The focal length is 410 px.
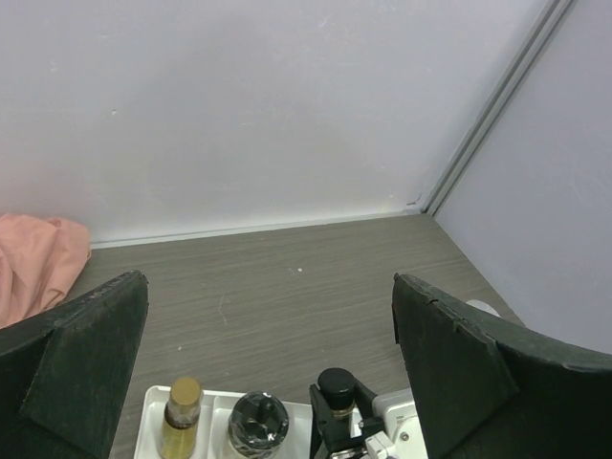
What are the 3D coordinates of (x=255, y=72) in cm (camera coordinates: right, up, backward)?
(-7.4, 22.8, -59.7)

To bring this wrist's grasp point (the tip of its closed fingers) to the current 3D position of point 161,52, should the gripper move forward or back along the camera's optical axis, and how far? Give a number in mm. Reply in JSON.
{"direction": "forward", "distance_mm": 371}

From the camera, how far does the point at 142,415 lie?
0.481 metres

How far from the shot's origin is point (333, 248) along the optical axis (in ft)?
2.694

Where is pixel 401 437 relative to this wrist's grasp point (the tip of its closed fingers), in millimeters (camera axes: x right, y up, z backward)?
(82, -132, -155)

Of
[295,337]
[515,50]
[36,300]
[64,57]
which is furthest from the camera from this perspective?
[515,50]

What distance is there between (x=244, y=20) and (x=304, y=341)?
47.0 cm

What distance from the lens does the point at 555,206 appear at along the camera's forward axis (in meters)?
0.776

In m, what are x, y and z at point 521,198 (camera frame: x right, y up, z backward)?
(0.418, 0.060, -0.833)

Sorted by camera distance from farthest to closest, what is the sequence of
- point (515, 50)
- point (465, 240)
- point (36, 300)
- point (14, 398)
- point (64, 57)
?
point (465, 240)
point (515, 50)
point (36, 300)
point (64, 57)
point (14, 398)

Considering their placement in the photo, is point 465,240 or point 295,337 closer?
point 295,337

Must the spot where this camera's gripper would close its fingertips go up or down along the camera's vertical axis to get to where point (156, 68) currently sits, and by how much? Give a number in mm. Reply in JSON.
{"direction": "up", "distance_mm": 231}

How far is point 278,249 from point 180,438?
40.8cm

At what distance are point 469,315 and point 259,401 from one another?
38.3 cm

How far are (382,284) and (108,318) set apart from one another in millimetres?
708

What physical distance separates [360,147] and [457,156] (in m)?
0.262

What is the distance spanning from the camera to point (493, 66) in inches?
31.18

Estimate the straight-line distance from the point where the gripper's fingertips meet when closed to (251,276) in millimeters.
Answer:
569

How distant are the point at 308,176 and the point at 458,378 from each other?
70.4 centimetres

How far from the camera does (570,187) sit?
0.750 metres

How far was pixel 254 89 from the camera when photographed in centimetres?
61.5

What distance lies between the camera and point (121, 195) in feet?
2.102

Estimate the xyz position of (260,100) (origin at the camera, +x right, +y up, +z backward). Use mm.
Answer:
(-71, 197, -633)

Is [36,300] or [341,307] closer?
[36,300]

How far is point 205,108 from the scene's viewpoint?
601 mm

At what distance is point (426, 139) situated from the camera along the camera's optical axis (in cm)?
85.6

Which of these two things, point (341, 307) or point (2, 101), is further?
point (341, 307)
